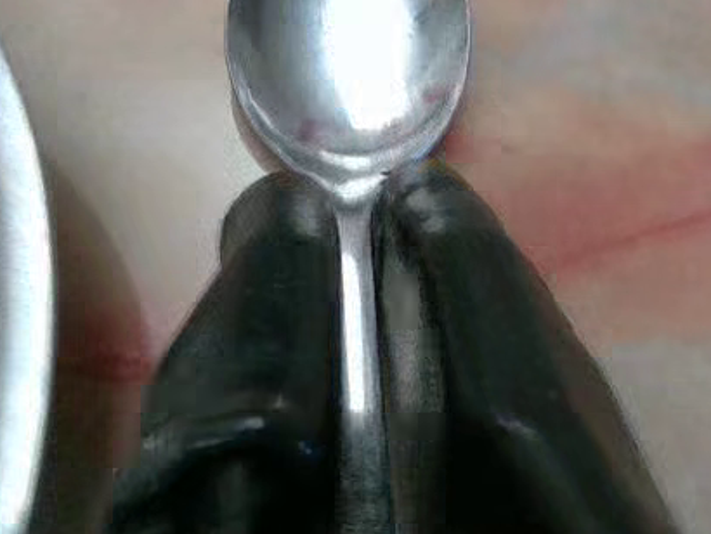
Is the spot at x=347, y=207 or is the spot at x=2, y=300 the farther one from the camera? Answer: spot at x=347, y=207
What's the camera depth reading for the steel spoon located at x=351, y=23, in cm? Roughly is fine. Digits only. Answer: 11
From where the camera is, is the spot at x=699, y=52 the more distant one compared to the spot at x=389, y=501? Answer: yes
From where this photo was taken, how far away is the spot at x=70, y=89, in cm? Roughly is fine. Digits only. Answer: 11
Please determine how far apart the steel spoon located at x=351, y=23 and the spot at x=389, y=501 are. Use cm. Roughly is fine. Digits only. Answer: 7
